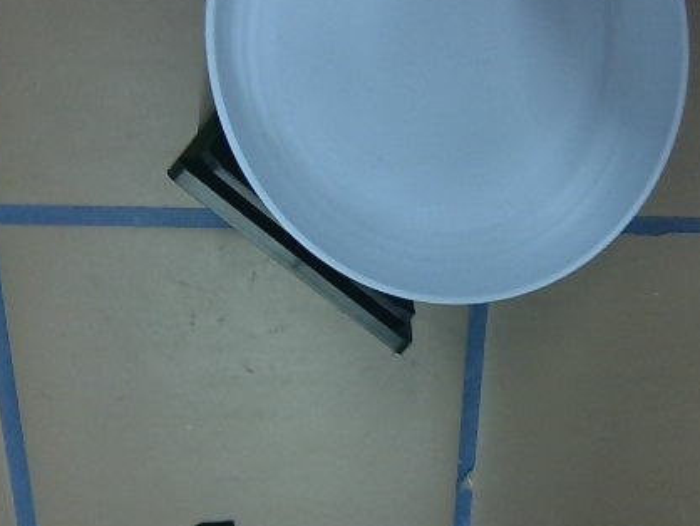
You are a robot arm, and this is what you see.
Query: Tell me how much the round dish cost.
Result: The photo can't tell me what the dish cost.
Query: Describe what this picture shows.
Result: A large, round, pale blue dish partly covers a dark angular object on a tan surface marked with strips of blue tape.
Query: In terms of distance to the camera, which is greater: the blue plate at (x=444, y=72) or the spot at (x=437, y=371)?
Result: That's the spot at (x=437, y=371).
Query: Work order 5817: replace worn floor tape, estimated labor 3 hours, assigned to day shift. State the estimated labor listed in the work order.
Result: 3 hours
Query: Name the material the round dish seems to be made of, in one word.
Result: Plastic
